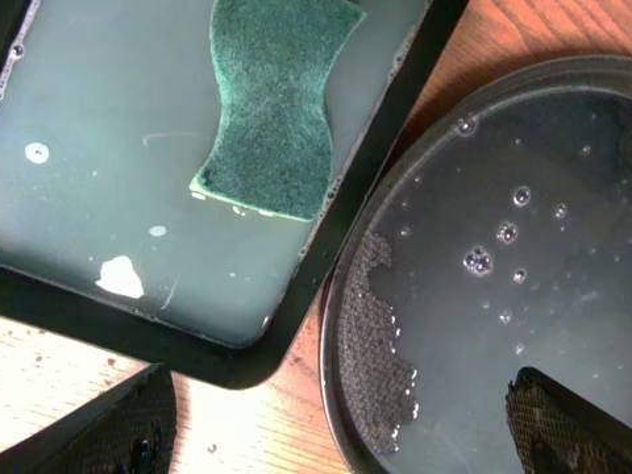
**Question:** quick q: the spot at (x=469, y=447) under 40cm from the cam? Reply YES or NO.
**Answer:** YES

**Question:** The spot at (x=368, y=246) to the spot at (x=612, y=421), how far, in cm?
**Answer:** Roughly 20.2cm in a straight line.

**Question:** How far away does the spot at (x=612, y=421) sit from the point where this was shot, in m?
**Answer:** Depth: 0.065m.

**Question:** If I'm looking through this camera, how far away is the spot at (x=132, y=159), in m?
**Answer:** 0.231m.

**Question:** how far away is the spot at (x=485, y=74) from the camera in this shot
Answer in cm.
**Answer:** Looks like 26.1cm.

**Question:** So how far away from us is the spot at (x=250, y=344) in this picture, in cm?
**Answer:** Estimated at 26.3cm.

